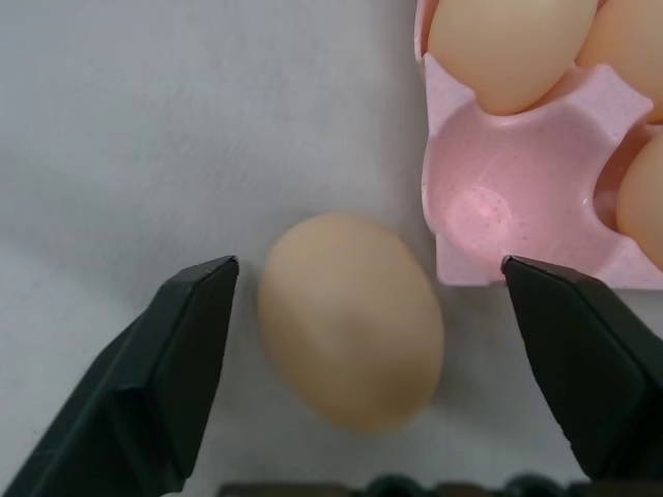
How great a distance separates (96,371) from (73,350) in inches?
1.89

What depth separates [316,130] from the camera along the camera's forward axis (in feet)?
0.409

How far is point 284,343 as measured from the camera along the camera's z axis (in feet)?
0.293

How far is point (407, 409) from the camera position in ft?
0.280

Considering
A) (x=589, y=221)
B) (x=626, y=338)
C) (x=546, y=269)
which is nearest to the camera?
(x=626, y=338)

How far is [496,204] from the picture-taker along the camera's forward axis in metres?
0.116

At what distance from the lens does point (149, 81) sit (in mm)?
123

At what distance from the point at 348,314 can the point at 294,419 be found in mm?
31

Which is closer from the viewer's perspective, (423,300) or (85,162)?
(423,300)

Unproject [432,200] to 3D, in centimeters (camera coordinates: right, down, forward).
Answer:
(2.6, -1.3, 10.5)

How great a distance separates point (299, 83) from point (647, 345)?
0.112 metres

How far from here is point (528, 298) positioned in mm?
89

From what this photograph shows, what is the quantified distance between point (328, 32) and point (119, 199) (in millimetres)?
86

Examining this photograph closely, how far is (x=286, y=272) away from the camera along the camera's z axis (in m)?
0.094

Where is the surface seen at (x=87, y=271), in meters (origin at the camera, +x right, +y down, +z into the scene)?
(-0.064, 0.006, 0.105)

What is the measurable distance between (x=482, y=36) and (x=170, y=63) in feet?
0.299

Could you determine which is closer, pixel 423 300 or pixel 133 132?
pixel 423 300

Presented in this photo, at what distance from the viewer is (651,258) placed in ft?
0.332

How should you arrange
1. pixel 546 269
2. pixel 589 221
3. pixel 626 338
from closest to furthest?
pixel 626 338, pixel 546 269, pixel 589 221

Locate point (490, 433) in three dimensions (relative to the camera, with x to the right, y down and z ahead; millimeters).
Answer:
(40, 46, 102)

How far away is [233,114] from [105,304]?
6.5cm

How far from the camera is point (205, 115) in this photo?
4.81 inches

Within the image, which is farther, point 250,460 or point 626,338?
point 250,460
